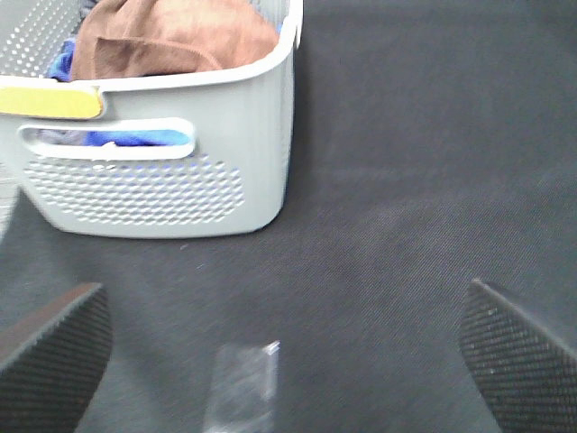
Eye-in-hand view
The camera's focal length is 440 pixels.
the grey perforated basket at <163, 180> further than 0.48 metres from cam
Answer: No
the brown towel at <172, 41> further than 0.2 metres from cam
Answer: Yes
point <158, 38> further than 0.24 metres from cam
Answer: Yes
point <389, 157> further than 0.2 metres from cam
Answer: Yes
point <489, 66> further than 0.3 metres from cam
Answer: Yes
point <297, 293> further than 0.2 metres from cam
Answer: Yes
